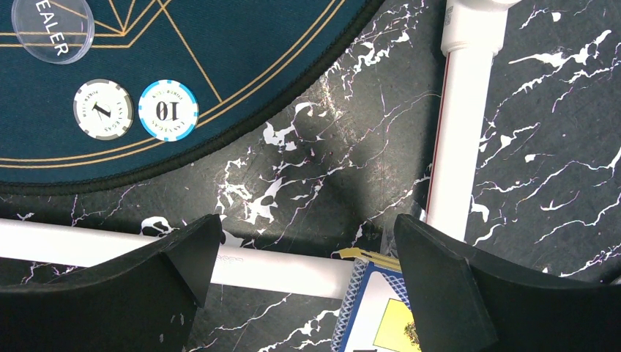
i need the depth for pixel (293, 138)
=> 21.7 cm
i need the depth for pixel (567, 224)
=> 22.1 cm
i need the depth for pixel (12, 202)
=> 23.0 cm
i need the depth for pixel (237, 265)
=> 20.6 cm
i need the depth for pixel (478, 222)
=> 22.3 cm
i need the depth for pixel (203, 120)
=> 21.2 cm
